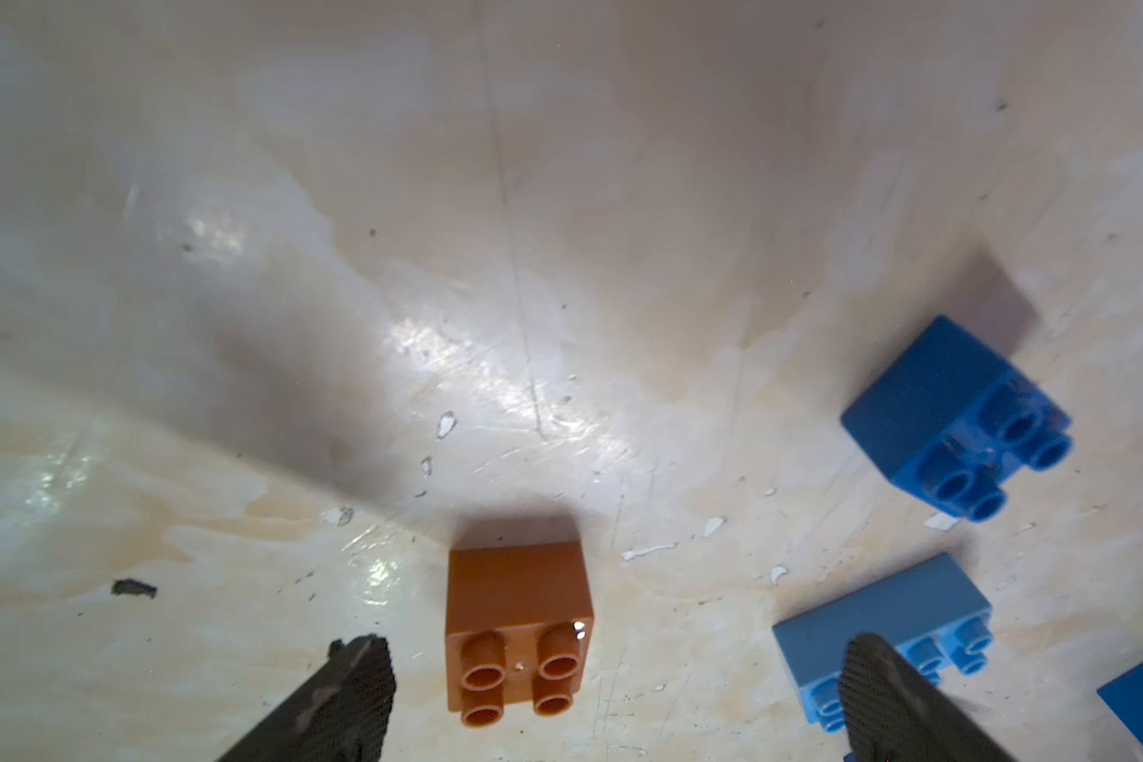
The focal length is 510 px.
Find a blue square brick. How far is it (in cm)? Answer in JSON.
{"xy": [952, 420], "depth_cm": 10.2}
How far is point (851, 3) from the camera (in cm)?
7.4
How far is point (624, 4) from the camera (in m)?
0.068
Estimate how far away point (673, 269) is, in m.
0.092
